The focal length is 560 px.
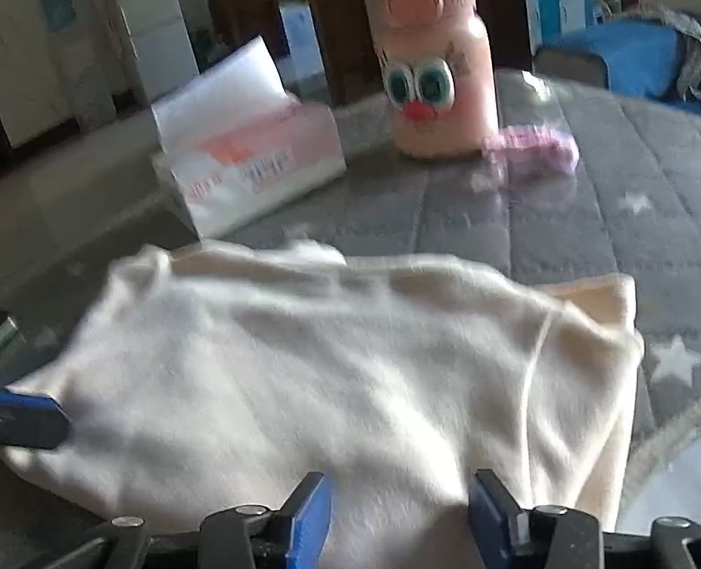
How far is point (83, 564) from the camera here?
2.91 inches

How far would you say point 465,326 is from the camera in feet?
0.71

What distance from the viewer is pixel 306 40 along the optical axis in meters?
4.30

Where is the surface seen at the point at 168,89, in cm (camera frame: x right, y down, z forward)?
(-148.0, -159.6, 420.7)

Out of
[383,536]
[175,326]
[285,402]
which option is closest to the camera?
[383,536]

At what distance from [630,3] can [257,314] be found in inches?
81.21

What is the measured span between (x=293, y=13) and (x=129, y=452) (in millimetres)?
4607

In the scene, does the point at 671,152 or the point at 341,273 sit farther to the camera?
the point at 671,152

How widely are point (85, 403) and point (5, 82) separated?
4901mm

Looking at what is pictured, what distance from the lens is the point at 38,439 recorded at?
0.20 metres

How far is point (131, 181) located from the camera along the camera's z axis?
2887 millimetres

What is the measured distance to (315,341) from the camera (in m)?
0.23

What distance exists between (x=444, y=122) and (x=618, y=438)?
27.2 centimetres

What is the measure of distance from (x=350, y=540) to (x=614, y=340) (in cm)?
11.7

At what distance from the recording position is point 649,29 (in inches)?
48.46

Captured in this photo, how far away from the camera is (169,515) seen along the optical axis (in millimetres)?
177

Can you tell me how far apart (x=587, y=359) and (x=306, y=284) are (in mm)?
133

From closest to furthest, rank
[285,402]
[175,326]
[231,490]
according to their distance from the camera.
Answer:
[231,490] < [285,402] < [175,326]

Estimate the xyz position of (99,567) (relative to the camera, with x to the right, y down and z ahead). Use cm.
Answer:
(-4.2, 4.4, 7.6)

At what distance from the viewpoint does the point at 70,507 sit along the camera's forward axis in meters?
0.21

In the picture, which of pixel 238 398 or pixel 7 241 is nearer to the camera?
pixel 238 398

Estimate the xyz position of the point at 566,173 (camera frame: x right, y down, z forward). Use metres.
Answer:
(0.144, -0.078, 0.355)
